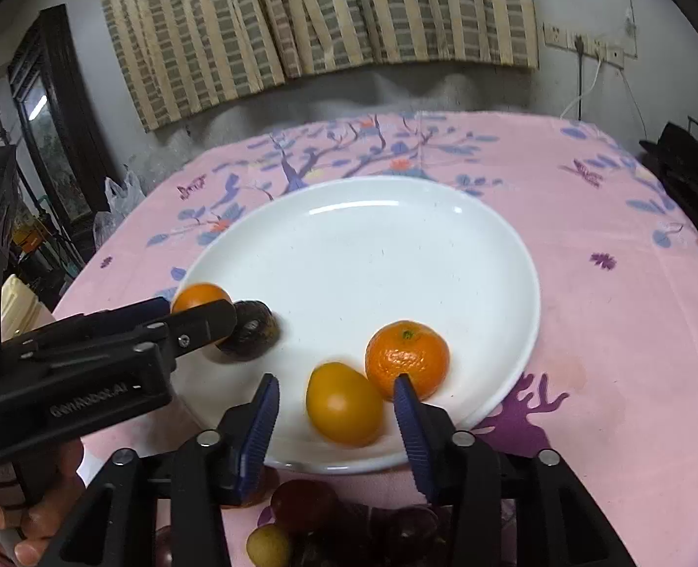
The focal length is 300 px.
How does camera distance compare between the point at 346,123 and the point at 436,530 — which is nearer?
the point at 436,530

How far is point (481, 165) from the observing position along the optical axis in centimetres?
33.4

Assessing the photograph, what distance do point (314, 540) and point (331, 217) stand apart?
0.829 feet

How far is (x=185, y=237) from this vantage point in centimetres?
33.9

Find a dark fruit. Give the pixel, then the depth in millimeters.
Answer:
(249, 331), 176 millimeters

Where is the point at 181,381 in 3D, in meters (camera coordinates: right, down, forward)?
(-0.099, 0.057, 0.151)

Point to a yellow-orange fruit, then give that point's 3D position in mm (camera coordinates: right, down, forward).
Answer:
(344, 403), at (-2, 52, 123)

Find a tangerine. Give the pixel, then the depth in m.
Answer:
[406,358], 0.136 m

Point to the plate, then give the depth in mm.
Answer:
(384,265), 231 mm

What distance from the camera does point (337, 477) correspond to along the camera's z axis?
130mm

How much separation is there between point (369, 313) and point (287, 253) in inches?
4.06

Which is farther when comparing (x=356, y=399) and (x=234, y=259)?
(x=234, y=259)

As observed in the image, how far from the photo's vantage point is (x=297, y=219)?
0.282 meters

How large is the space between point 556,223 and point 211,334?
29.8 centimetres

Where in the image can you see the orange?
(200, 297)

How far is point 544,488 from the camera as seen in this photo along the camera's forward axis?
0.165ft

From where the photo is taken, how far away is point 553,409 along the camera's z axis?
13.1 centimetres

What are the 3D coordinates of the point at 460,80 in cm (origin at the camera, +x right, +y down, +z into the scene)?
(35.9, -65.6, 75.9)

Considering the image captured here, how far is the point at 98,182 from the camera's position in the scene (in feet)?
3.411

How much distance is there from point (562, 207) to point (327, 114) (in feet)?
2.940

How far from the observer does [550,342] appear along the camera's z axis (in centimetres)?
16.2

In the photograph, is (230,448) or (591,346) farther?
(591,346)
